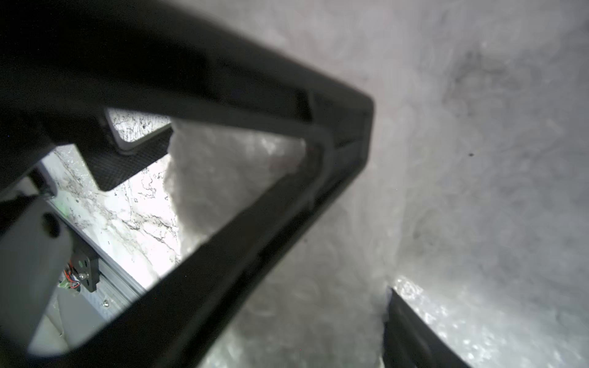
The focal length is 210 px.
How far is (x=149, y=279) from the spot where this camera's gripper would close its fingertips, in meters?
0.225

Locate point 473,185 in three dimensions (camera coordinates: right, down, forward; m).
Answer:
(0.086, 0.003, 0.095)

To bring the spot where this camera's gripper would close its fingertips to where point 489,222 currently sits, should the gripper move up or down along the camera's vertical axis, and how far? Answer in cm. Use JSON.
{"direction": "up", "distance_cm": 3.2}

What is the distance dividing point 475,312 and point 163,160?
23.3 cm

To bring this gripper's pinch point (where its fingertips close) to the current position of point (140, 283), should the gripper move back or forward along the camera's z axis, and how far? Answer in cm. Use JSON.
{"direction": "forward", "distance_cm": 15.7}

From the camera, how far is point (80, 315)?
1.212ft

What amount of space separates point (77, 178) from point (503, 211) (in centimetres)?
41.6

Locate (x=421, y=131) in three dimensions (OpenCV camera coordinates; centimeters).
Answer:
(6.4, -2.1, 9.9)

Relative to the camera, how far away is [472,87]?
3.51 inches

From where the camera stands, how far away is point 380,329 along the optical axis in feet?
0.261

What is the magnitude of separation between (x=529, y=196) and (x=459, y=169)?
1.05 inches

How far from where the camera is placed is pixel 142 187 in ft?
0.684

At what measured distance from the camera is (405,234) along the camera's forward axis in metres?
0.111

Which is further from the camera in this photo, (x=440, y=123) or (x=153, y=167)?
(x=153, y=167)

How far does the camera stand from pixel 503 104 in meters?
0.086

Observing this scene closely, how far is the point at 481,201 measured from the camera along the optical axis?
95 millimetres

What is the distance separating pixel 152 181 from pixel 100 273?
21.4 cm

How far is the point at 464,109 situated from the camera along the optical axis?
0.300 ft

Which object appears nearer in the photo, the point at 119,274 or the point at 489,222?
the point at 489,222

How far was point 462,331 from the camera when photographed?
0.357 feet

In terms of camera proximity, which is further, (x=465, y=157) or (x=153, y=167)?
(x=153, y=167)

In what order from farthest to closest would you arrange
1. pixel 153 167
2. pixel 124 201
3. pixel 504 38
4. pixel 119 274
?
pixel 119 274, pixel 124 201, pixel 153 167, pixel 504 38

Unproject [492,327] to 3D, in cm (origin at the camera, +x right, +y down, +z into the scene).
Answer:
(10.2, 6.9, 10.3)

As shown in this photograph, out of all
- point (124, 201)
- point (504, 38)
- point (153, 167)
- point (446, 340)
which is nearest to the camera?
point (504, 38)

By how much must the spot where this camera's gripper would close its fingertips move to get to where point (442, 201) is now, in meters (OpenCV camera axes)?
(0.076, -0.040, 0.006)

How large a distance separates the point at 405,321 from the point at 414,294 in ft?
0.184

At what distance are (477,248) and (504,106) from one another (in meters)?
0.061
